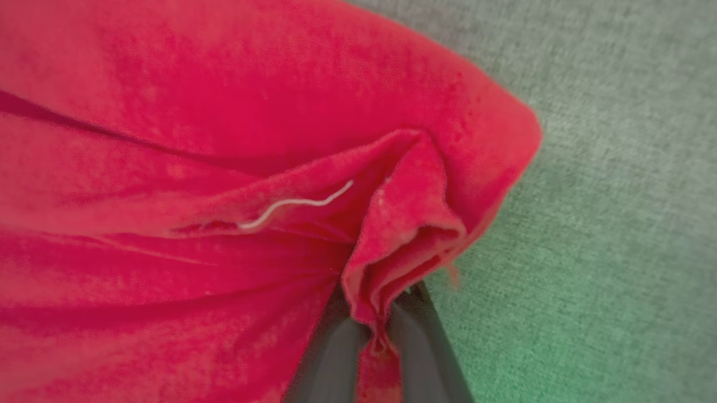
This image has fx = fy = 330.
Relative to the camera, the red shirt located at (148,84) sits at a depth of eight centimetres.
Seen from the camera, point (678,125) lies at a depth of seven centimetres.
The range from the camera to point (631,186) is seven centimetres.
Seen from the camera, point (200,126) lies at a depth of nine centimetres.
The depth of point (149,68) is eight centimetres.
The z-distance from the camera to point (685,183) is seven centimetres.
